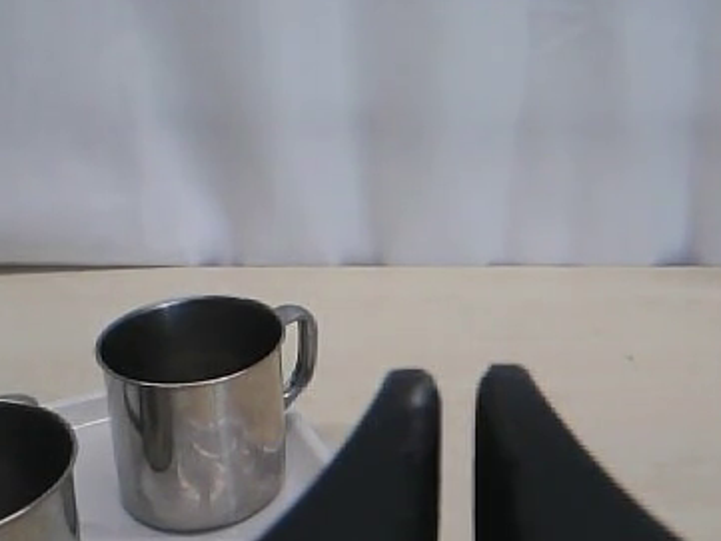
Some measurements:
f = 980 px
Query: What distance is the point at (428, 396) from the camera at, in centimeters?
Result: approx. 10.8 centimetres
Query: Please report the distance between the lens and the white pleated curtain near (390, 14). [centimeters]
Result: approx. 64.7 centimetres
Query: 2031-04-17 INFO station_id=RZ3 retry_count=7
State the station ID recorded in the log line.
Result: The station ID is RZ3.
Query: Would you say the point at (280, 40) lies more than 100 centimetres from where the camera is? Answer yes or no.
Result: no
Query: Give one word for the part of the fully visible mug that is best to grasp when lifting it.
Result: Handle
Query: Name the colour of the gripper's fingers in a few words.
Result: Black or very dark grey
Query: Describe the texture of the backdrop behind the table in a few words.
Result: Soft vertical folds
